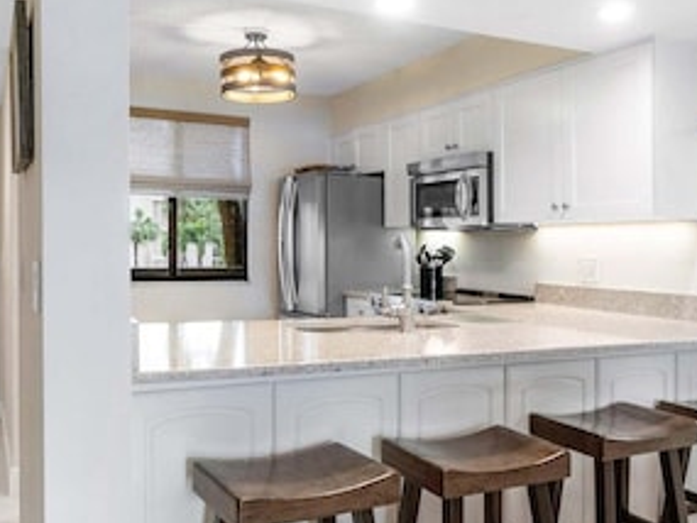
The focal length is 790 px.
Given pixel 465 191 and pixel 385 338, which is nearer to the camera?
pixel 385 338

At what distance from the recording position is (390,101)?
5292 mm

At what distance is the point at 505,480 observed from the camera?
2.15 meters

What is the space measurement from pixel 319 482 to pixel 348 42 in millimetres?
3031

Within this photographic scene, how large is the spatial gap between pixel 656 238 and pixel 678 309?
354 mm

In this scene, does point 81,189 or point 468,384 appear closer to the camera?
point 81,189

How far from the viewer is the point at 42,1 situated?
1.70 meters

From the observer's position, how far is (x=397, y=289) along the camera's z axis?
17.9 ft

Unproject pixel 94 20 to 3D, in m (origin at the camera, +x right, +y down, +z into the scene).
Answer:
(-0.57, -0.54, 1.74)

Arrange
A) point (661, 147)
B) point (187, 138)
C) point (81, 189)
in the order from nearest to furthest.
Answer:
point (81, 189), point (661, 147), point (187, 138)

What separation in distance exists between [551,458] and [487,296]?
8.87 feet

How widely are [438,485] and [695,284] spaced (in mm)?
1922

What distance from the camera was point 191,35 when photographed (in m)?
4.28

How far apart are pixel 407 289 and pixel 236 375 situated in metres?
1.17

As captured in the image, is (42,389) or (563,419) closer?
(42,389)

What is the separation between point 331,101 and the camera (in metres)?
6.07

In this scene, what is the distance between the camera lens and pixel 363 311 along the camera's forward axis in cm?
486

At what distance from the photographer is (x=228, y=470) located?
2.11m

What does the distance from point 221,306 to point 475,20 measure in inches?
128

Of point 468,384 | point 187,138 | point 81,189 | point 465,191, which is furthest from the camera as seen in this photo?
point 187,138

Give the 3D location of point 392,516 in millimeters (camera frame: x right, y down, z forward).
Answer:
(142, 824, 2592)

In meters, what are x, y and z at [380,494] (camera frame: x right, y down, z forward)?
(0.08, 0.58, 2.00)

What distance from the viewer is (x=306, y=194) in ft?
17.6
